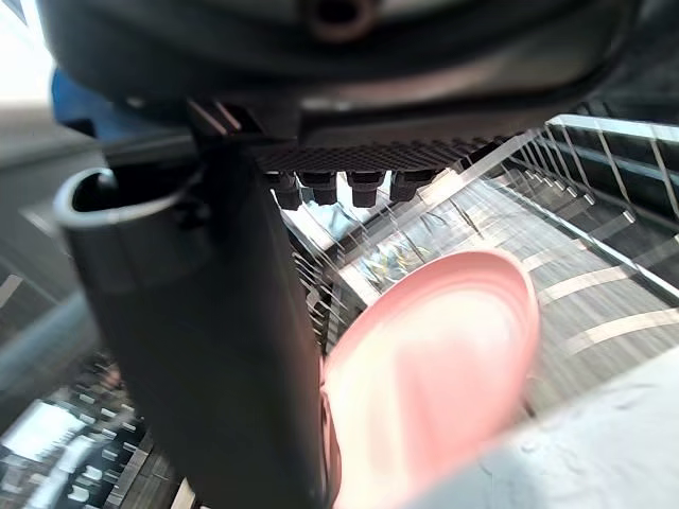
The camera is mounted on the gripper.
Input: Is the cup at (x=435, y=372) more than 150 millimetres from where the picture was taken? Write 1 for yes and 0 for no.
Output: 1
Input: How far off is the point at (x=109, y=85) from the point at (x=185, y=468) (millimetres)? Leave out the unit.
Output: 67
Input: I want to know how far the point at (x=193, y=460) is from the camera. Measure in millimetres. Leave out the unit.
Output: 62
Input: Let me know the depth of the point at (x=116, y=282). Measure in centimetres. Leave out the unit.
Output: 4.5
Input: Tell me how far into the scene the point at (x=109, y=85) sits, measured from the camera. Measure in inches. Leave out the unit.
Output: 1.7
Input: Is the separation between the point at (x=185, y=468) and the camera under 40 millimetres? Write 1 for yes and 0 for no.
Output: 0
